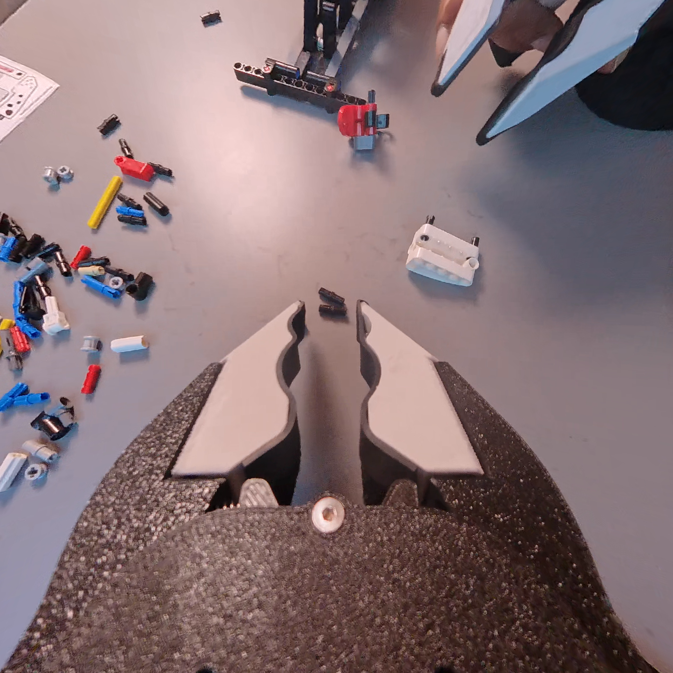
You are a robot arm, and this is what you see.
- Check the photo: how much farther is the surface at (54, 128) than the surface at (190, 290) in cm?
- 3.0cm.
- The surface at (523, 112) — depth in cm?
- 12.6cm.
- What's the distance to the surface at (172, 634) from the camera position in cm?
- 3.9cm.
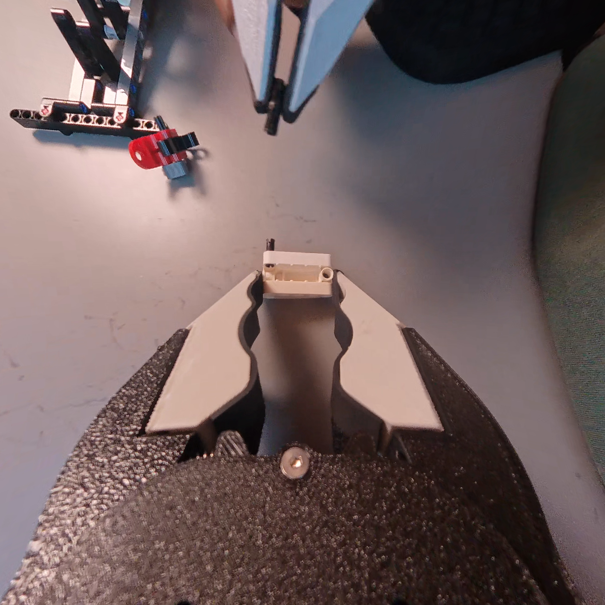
- Check the photo: how much farther is the surface at (384, 129) than the surface at (260, 293) in cm?
- 5.2cm.
- The surface at (52, 358) — depth in cm?
- 14.5cm.
- What's the distance to the surface at (578, 26) from the camera position in cm?
- 18.2cm.
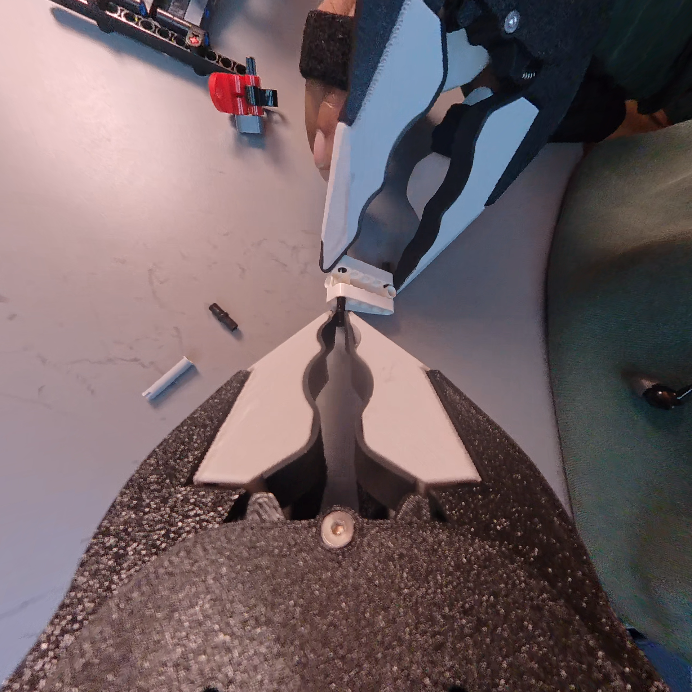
- Check the photo: how much farther is the surface at (219, 4) than the surface at (149, 33) in cm?
- 2.9cm.
- The surface at (418, 314) — depth in cm?
- 18.4cm.
- What's the distance to the surface at (482, 403) from the camera position in cm?
- 18.6cm.
